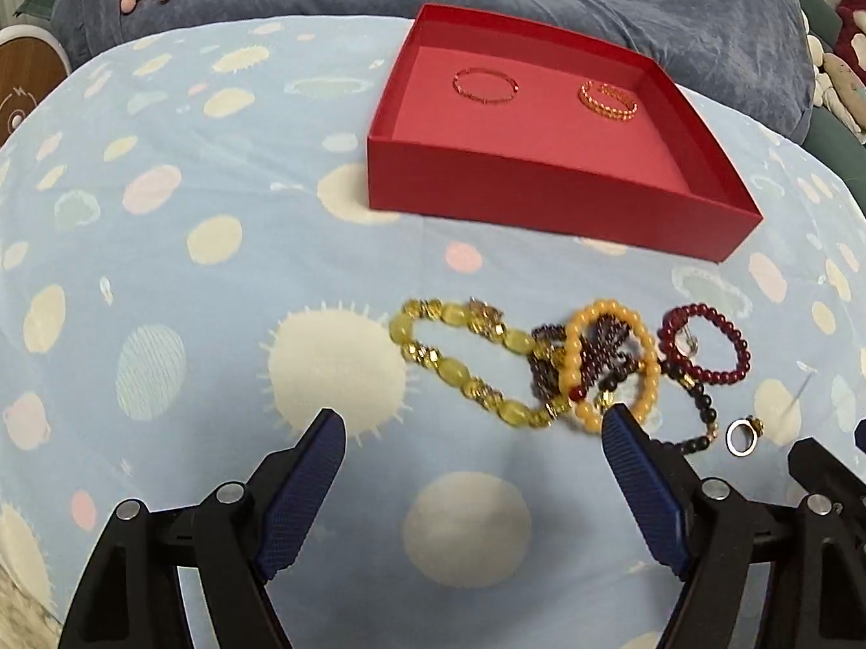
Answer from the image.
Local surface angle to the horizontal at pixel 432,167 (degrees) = 89
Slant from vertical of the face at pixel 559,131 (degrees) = 90
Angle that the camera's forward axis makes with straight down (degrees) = 28
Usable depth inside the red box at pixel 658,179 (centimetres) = 4.8
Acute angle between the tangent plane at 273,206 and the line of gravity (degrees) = 90
